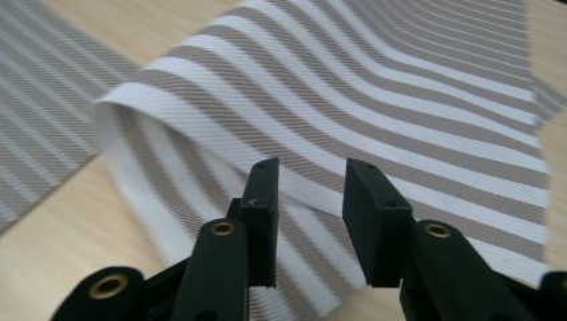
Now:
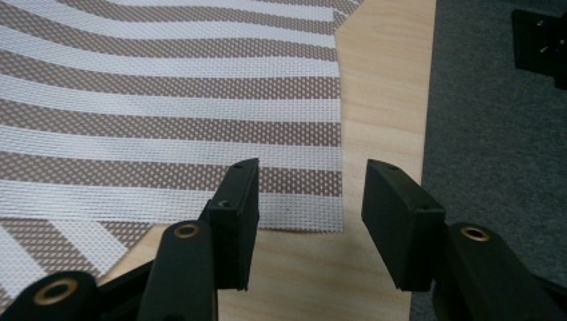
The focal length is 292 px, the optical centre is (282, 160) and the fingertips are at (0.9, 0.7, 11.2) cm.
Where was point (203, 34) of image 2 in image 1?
[438, 112]
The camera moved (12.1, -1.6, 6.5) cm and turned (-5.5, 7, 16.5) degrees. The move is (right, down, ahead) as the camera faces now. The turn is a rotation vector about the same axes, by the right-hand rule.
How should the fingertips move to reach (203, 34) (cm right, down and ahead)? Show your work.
Match in image 1: (438, 112)
Lens distortion: small
With the camera's turn undone = (438, 112) rotated by (5.5, -7, -16.5) degrees = (376, 50)
Shift in x = 376 - 203 = 173 px
Pixels from centre = 376 - 282 = 94 px
Depth = (focal length * move right - pixels from centre * move ahead) / shift = (292 * 12.1 - 94 * 6.5) / 173 = (3533.2 - 611) / 173 = 2922.2 / 173 = 16.9 cm
Right of the camera = (x - centre x) * depth / focal length = (203 - 282) * 16.9 / 292 = -4.6 cm
Down from the camera = (y - centre y) * depth / focal length = (34 - 160) * 16.9 / 292 = -7.3 cm
Offset = (right, down, depth) - fingertips = (-4.6, -7.3, 16.9) - (0.9, 0.7, 11.2) = (-5.5, -8.0, 5.7) cm
Between the fingers? no
